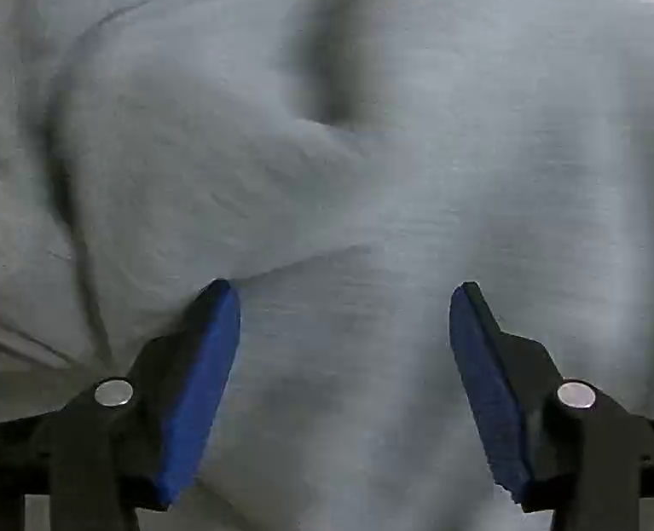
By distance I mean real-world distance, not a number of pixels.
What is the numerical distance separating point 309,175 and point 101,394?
0.067m

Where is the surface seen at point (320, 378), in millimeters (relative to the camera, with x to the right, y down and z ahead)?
(-2, 30, 136)

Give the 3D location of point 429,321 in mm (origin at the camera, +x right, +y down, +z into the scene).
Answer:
(27, 16, 140)

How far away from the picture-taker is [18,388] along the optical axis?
0.123 m

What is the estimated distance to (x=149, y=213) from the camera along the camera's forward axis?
11.4 cm

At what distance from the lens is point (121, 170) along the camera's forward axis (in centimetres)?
11.2

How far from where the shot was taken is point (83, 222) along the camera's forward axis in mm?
114

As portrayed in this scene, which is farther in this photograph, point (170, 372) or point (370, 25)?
point (370, 25)

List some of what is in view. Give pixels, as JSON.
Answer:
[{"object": "grey sweatshirt", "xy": [386, 90]}]

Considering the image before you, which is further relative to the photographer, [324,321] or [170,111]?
[324,321]

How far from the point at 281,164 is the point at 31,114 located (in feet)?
0.213

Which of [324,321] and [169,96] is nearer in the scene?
[169,96]

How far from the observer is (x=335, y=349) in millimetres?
136

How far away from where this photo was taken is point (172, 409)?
0.080 meters

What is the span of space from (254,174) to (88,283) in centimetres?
4.9

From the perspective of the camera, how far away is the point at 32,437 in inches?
2.90

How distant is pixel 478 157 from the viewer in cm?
14.0
